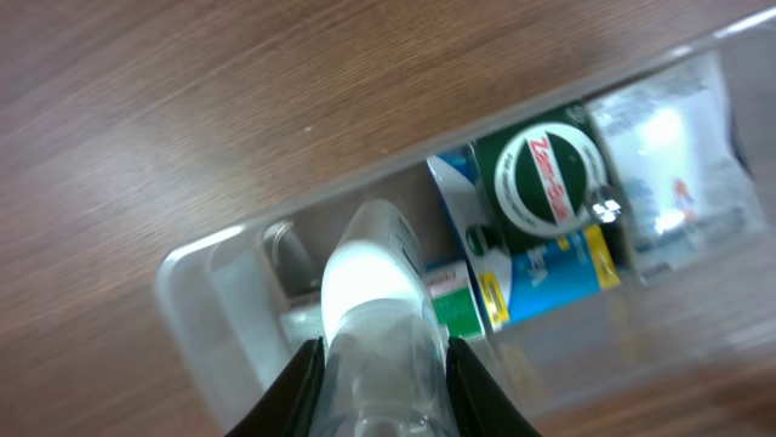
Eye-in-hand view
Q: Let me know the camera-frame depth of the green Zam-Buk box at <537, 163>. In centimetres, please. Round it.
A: 20 centimeters
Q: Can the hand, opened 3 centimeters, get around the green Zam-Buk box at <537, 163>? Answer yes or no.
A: No
